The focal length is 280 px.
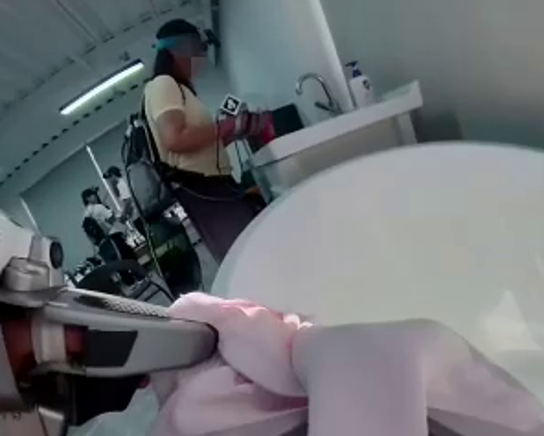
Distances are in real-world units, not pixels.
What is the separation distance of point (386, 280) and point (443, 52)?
77.4 cm

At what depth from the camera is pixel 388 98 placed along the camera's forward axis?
873 millimetres

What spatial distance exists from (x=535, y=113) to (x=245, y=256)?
0.786 metres

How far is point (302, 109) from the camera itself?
194.4 cm

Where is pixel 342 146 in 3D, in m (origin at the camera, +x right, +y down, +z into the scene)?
(0.196, -0.214, 0.799)

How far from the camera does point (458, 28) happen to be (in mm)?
642

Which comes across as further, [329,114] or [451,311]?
[329,114]

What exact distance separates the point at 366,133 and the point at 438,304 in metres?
0.549

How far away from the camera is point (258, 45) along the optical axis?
2.283m

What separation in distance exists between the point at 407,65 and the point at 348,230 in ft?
2.595

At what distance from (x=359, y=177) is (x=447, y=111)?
52.8 centimetres

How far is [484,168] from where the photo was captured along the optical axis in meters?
0.496

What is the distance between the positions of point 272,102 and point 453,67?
76.72 inches

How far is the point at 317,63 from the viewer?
1476mm

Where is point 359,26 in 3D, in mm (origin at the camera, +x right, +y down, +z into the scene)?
(323, -882, 1131)

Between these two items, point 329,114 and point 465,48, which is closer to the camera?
point 465,48

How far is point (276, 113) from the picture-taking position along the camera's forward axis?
2020mm

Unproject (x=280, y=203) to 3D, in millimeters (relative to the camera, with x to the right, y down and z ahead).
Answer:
(16, -31, 593)

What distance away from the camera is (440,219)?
0.541 metres

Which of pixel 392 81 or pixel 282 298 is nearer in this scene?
pixel 282 298

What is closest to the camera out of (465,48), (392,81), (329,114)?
(465,48)

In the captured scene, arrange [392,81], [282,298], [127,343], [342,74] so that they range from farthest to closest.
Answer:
[342,74] > [392,81] > [282,298] > [127,343]

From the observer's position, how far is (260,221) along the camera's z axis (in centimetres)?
56.0
